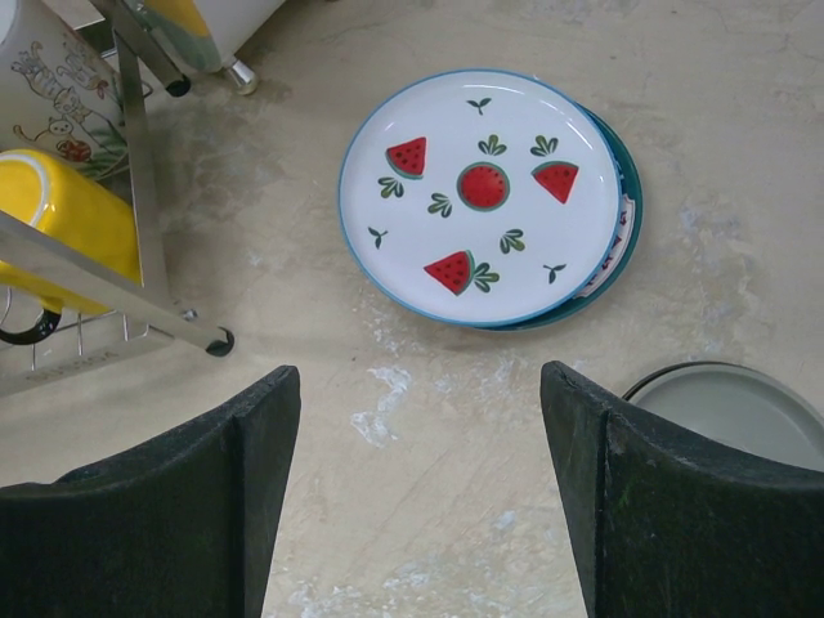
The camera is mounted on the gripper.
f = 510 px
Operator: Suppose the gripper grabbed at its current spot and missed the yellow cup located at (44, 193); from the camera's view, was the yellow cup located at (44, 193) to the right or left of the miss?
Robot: Left
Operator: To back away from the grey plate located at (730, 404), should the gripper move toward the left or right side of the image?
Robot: Left
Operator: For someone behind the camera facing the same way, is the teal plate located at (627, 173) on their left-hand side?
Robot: No
